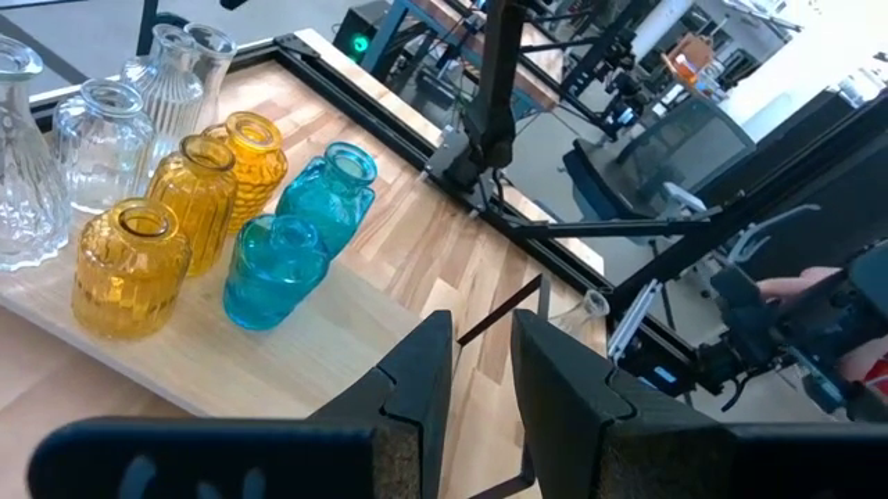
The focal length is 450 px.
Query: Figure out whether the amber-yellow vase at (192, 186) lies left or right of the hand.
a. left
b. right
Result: a
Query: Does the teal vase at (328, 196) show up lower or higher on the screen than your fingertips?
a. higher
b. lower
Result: a
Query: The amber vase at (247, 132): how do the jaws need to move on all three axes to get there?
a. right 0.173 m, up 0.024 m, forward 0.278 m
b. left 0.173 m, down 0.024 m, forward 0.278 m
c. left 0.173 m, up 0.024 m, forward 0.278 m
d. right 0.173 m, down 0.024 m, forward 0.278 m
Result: c
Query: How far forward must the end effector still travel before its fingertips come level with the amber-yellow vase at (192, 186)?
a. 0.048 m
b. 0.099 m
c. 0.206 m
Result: c
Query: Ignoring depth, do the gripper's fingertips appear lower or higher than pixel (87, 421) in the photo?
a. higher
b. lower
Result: a
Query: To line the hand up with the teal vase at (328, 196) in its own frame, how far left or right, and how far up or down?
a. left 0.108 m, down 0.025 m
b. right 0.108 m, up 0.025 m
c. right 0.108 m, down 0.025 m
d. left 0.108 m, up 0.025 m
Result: a
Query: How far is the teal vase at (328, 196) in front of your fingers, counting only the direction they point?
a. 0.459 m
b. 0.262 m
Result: b
